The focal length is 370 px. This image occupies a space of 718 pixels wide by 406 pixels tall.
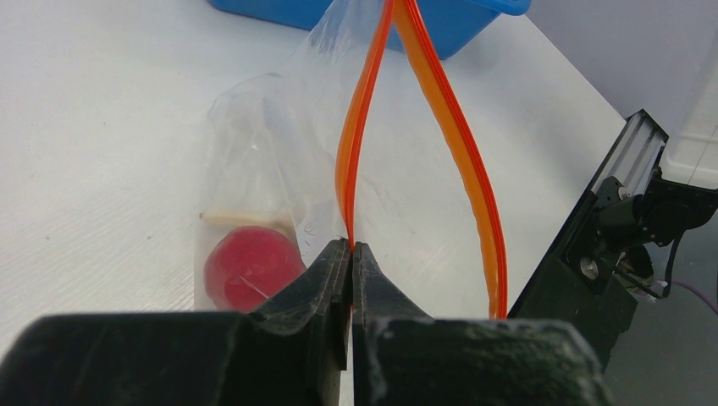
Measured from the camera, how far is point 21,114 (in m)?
0.305

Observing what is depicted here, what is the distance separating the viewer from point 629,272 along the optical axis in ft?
1.636

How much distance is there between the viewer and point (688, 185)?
0.400 m

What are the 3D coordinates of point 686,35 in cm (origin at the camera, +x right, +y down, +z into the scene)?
(49.3, -26.4, 55.7)

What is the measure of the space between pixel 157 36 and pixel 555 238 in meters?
0.522

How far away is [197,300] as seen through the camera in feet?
0.995

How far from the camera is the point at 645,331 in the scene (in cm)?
47.4

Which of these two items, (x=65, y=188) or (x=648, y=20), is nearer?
(x=65, y=188)

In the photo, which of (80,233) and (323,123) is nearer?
(80,233)

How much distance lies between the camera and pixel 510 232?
0.455 meters

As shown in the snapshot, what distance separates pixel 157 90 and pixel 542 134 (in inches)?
19.81

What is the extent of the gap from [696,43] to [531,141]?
30.8 cm

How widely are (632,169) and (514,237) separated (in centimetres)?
30.1

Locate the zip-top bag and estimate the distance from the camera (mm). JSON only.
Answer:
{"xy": [278, 152], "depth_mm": 368}

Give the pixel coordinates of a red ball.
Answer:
(250, 269)

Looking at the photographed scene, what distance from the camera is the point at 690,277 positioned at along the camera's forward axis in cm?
54.6

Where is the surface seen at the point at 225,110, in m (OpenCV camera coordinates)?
(-0.141, -0.099, 0.371)

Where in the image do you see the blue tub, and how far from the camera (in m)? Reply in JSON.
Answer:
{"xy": [465, 26], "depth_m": 0.447}

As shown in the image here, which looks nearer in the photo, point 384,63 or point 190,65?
point 190,65

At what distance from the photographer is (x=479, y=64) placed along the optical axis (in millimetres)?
548
